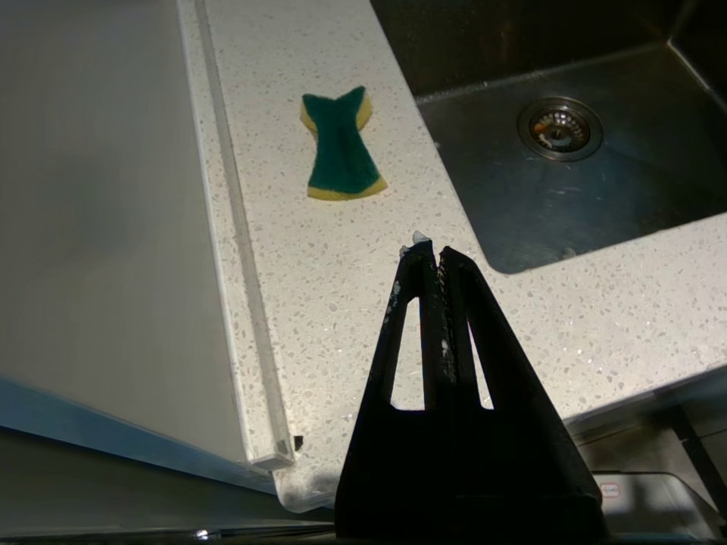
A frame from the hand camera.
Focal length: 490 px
Between the spot at (307, 214) and the spot at (576, 372), the nearer to the camera turns out to be the spot at (576, 372).
From the viewpoint of this photo, the spot at (238, 135) is 15.4 inches away.
Looking through the camera, the spot at (675, 323) is about 11.6 inches away.
Of the pair the spot at (725, 342) and the spot at (488, 25), the one farther out is the spot at (488, 25).
